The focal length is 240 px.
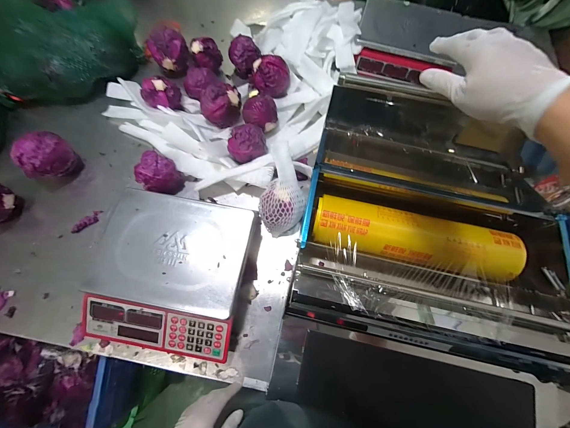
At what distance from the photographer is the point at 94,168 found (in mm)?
649

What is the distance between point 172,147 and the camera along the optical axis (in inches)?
25.66

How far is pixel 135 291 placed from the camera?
1.536 ft

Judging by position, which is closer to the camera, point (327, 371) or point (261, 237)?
point (327, 371)

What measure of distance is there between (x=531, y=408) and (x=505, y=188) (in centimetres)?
44.8

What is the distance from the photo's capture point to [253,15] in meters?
0.868

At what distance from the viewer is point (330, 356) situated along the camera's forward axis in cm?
45.9

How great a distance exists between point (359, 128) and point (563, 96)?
464 millimetres

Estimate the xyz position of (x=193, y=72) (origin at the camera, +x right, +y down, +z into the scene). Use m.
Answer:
(-0.251, -0.389, 0.666)

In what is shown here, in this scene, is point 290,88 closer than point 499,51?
No

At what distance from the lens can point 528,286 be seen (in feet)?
1.774

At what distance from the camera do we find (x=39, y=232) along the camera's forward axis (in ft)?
1.925

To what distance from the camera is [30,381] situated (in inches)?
29.55

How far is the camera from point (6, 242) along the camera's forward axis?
1.892 ft

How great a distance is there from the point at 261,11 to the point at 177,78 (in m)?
0.413

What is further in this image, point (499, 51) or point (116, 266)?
point (116, 266)

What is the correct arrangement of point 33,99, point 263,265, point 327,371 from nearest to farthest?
point 327,371, point 263,265, point 33,99

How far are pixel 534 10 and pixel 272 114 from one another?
3.643ft

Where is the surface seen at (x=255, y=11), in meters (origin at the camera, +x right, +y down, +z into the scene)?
(-0.107, -0.735, 0.874)

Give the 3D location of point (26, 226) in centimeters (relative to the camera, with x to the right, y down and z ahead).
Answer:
(-64.3, 3.1, 60.2)

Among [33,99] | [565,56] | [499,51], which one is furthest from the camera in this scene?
[565,56]

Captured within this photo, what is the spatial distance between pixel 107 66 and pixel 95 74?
0.132ft

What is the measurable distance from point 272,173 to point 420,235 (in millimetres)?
354
